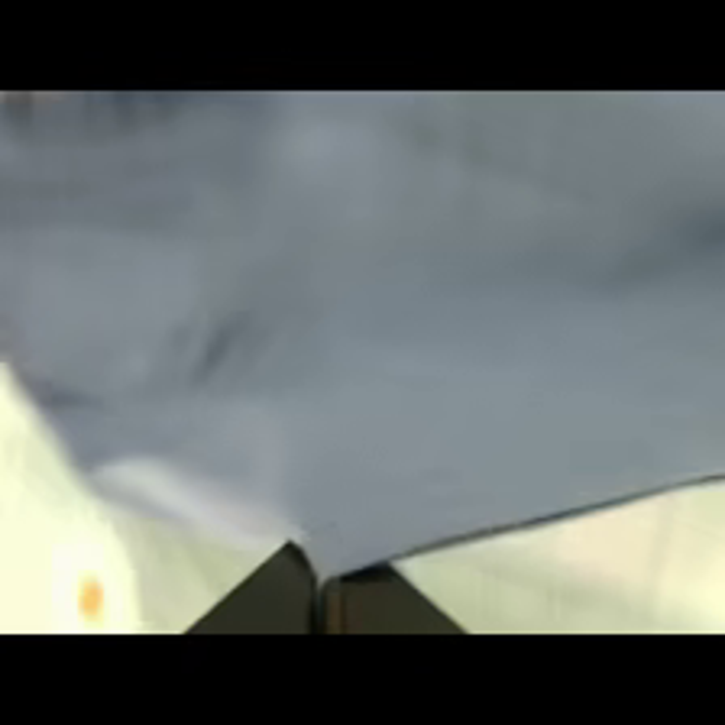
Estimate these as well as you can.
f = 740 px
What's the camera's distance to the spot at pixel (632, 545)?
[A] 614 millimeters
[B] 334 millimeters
B
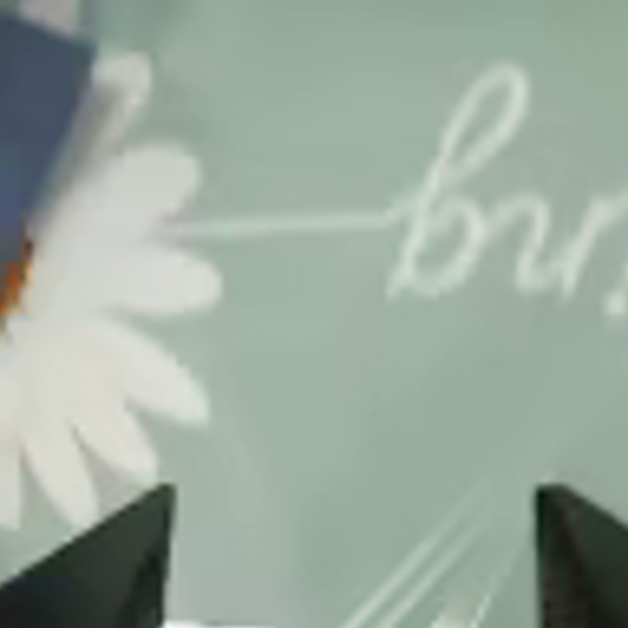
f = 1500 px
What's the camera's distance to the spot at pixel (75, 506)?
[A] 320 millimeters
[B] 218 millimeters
A
